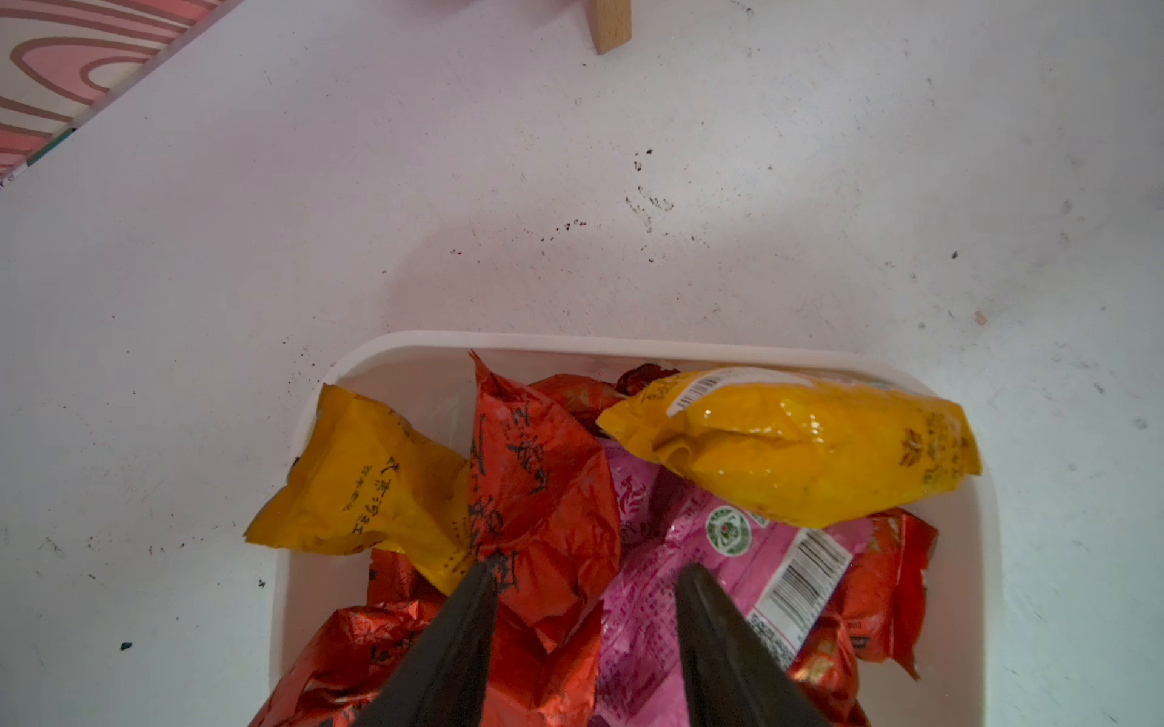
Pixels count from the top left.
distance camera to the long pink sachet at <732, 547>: 128 millimeters
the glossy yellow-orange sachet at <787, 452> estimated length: 106 millimeters
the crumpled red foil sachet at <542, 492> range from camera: 124 millimeters
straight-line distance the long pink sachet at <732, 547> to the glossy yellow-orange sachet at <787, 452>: 45 millimeters
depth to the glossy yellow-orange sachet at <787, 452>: 99 millimeters
